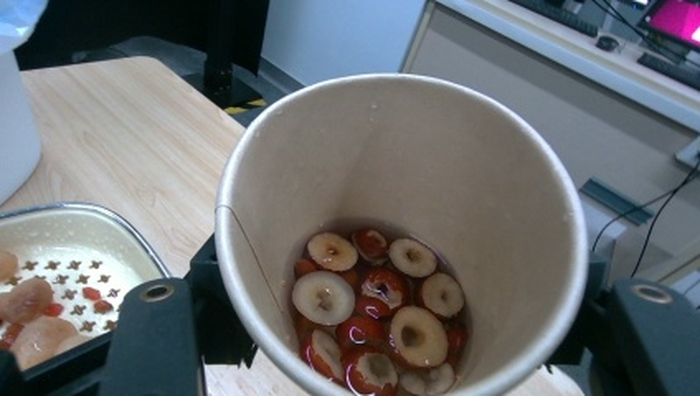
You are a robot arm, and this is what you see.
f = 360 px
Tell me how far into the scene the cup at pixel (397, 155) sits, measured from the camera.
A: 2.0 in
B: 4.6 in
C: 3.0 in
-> B
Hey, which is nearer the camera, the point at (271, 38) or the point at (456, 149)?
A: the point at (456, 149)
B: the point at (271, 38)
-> A
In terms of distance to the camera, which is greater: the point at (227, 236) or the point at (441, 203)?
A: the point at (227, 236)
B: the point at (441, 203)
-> B
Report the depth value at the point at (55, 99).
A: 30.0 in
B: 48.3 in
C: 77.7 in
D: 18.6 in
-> D
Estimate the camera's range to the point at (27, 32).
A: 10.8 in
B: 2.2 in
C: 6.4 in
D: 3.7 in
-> A
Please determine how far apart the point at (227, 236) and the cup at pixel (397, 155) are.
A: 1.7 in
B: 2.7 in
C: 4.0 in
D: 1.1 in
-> B
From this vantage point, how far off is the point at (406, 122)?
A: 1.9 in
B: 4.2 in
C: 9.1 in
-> B
